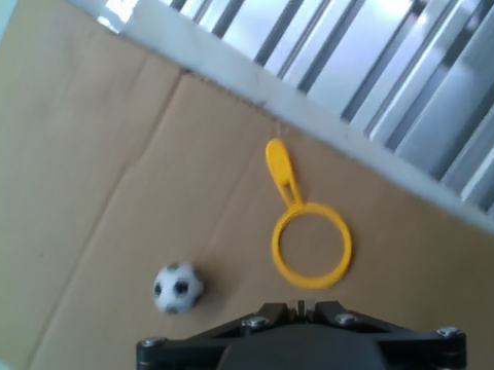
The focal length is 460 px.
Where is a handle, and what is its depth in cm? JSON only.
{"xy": [278, 159], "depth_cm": 34.8}
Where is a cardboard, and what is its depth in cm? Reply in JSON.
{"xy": [127, 189], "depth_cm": 36.8}
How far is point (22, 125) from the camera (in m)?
0.38
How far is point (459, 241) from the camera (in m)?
0.34
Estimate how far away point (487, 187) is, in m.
0.34
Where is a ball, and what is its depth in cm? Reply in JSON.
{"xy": [179, 283], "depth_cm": 33.1}
